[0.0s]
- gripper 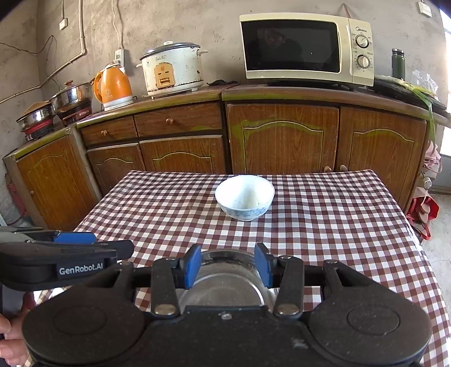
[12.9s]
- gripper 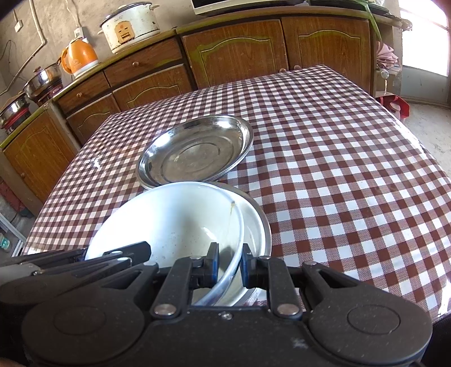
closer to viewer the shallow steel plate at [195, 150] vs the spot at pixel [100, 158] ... the shallow steel plate at [195, 150]
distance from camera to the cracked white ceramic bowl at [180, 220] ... 17.5 centimeters
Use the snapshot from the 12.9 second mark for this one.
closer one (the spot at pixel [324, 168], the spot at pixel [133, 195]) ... the spot at pixel [324, 168]
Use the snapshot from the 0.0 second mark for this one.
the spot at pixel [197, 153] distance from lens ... 77.2 centimeters
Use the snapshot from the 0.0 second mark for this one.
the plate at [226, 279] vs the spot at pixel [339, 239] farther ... the spot at pixel [339, 239]
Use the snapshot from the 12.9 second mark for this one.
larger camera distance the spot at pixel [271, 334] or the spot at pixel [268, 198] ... the spot at pixel [268, 198]
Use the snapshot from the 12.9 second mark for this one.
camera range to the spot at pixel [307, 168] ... 28.7 centimeters
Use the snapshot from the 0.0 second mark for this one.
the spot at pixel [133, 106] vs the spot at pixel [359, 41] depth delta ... 29.3 centimeters
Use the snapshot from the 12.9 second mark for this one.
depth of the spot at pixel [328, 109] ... 38.4 centimeters
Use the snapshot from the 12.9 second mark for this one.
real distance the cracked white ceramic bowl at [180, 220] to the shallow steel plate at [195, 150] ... 22.7 centimeters
